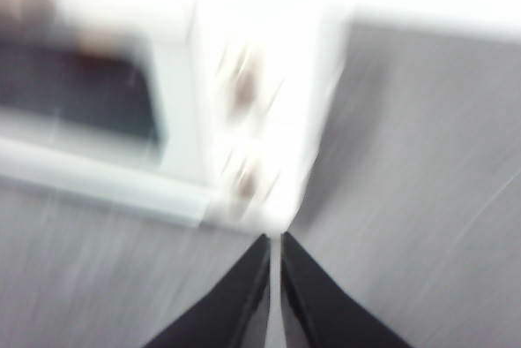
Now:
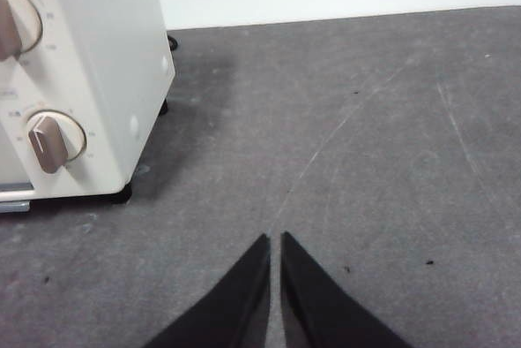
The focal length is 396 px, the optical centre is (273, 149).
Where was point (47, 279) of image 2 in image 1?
hidden
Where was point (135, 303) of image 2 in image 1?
hidden
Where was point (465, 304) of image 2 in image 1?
out of view
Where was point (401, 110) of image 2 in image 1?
out of view
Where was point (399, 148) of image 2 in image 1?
out of view
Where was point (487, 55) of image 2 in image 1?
out of view
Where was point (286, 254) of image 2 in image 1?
on the gripper
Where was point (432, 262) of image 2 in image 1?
out of view
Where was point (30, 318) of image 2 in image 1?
hidden
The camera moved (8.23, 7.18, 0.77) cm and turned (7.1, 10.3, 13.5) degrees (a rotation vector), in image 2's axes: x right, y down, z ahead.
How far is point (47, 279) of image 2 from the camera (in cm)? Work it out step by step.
Same point in image 1: hidden, so can't triangulate
Depth ≈ 26.0 cm
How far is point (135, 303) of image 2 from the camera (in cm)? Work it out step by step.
Same point in image 1: hidden, so can't triangulate
Depth ≈ 24.2 cm
